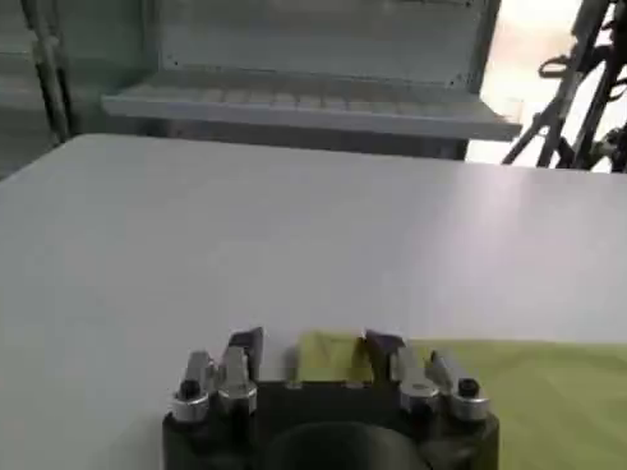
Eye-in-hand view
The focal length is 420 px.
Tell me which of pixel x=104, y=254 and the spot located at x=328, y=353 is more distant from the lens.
Pixel x=104, y=254.

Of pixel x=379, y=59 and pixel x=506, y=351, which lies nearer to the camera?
Pixel x=506, y=351.

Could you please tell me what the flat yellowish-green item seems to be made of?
Fabric

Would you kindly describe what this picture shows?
A black and silver gripper is over a pale surface with a yellowish-green cloth on it, with an empty shelf and a black tripod-like stand in the background.

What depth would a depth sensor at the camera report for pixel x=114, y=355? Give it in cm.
~21.2 cm.

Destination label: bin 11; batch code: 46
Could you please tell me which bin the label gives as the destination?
Bin 11

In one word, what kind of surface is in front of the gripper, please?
Table

